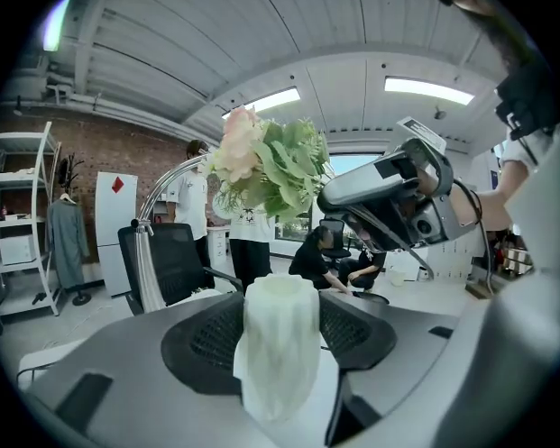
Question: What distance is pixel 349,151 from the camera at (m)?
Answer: 2.657 m

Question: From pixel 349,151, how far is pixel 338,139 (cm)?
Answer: 41.3 cm

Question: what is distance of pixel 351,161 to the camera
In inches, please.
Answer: 106.1 in

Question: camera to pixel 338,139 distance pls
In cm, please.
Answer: 246.1 cm

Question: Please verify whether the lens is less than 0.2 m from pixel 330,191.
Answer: yep

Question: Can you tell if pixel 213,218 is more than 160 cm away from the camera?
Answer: yep

